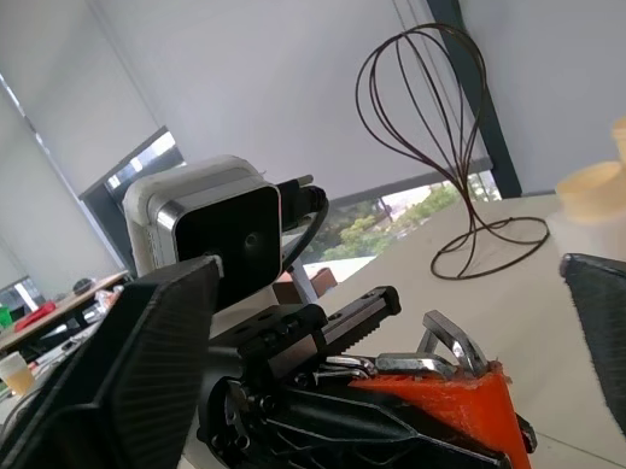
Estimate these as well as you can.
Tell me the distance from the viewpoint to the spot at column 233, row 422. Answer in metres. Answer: 0.152m
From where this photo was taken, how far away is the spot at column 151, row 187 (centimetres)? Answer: 15.1cm
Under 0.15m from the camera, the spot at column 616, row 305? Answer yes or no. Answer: yes
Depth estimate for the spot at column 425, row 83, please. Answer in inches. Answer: 33.9in
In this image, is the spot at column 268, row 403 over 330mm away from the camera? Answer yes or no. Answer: no
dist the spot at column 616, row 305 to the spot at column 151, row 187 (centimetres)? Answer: 12.8cm
